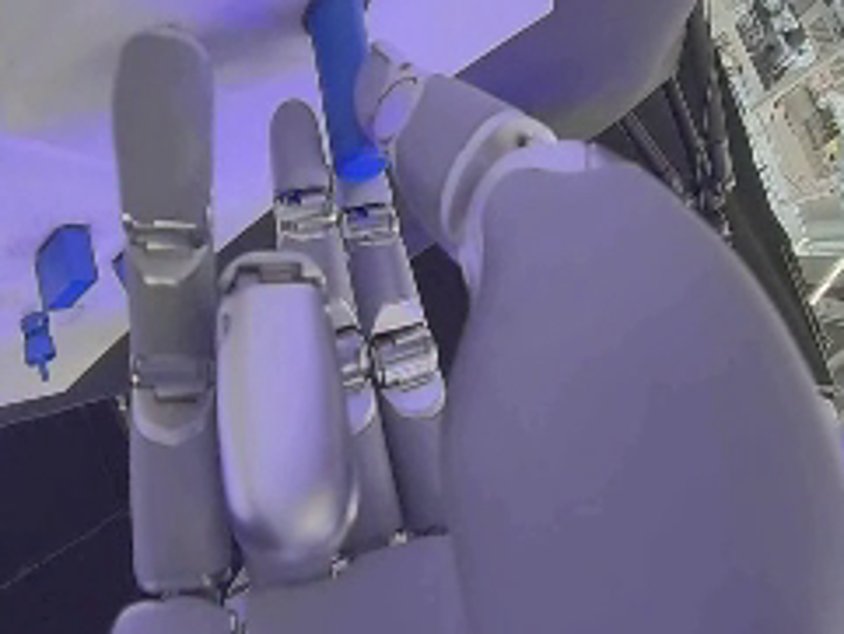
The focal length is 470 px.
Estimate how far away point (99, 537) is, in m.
0.583
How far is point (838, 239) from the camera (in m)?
4.009
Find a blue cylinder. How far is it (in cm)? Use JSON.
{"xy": [337, 33], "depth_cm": 11.5}
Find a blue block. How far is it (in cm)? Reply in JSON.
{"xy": [64, 260], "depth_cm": 11.8}
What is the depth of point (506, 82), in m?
0.274
